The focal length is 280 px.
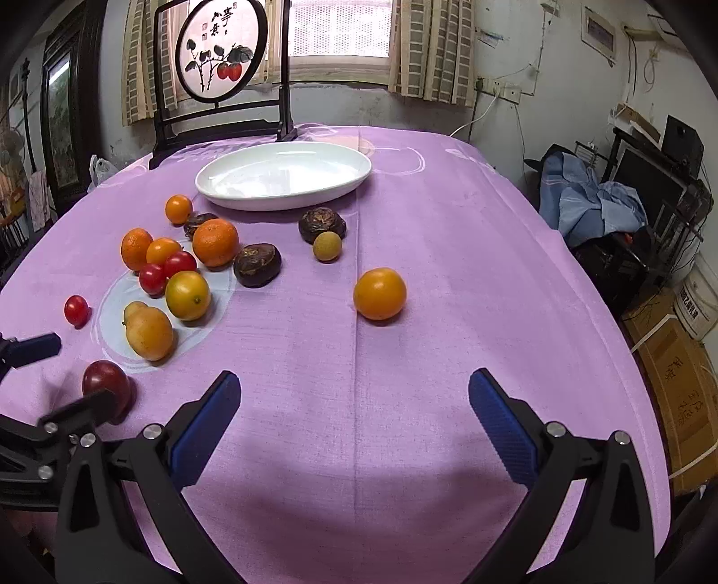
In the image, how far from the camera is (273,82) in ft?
2.895

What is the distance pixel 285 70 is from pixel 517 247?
55.1cm

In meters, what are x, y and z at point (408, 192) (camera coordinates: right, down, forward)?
(0.071, -0.136, 0.351)

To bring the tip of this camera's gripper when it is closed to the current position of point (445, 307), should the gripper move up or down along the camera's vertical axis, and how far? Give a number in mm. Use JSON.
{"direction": "up", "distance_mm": 25}

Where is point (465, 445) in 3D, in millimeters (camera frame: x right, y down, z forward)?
(63, 87, 132)

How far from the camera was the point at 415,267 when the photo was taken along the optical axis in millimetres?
242

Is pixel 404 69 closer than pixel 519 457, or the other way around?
pixel 519 457

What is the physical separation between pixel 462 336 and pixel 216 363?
17.3 centimetres

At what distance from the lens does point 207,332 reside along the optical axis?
0.182 m

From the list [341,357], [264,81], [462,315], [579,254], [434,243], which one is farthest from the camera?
[264,81]

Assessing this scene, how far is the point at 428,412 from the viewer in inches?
5.85

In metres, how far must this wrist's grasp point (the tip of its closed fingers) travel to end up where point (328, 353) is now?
0.052

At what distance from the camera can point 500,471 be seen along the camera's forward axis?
4.67 inches

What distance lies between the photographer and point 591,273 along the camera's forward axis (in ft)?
2.101

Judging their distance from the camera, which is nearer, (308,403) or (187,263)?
(308,403)

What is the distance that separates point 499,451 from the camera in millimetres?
75

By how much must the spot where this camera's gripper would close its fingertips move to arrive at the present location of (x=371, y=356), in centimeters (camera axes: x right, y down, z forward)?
(0.9, 0.4, 4.8)

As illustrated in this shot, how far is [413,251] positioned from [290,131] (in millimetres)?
481

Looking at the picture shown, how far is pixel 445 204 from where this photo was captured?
0.332 meters

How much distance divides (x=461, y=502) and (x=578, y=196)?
1040 mm

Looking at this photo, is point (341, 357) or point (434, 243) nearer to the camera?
point (341, 357)

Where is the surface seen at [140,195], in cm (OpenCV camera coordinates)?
(-38.4, -17.5, 35.8)

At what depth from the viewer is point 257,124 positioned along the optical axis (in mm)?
512

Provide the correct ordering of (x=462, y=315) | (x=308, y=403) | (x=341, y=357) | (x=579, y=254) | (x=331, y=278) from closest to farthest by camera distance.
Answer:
(x=308, y=403) < (x=341, y=357) < (x=462, y=315) < (x=331, y=278) < (x=579, y=254)

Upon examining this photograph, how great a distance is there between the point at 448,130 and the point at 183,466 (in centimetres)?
130.5

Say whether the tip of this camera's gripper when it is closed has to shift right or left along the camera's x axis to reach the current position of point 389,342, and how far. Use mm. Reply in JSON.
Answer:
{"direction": "right", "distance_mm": 22}

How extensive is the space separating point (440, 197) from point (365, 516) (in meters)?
0.356
